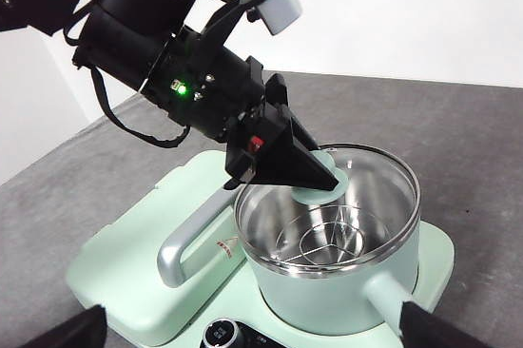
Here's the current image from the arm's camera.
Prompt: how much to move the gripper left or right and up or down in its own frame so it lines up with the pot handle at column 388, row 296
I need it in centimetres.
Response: 9.8 cm right and 9.7 cm down.

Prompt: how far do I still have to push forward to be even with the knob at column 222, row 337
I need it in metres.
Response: 0.207 m.

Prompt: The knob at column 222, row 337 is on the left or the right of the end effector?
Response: Left.

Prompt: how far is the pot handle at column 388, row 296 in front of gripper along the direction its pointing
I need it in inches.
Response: 6.6 in.

